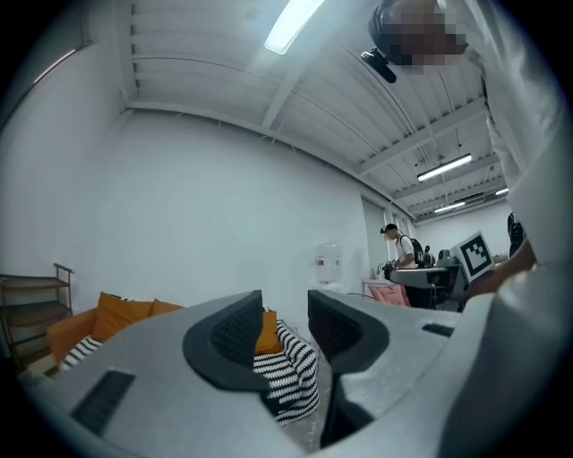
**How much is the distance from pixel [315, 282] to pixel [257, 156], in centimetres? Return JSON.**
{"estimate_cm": 175.7}

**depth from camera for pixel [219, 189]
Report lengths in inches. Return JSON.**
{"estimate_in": 51.5}

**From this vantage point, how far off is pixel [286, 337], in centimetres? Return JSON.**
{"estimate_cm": 83.3}

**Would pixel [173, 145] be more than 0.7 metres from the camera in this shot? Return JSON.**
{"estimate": true}

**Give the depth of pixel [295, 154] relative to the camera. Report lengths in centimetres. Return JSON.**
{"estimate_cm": 201.2}

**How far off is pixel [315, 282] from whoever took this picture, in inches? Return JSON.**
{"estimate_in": 61.2}

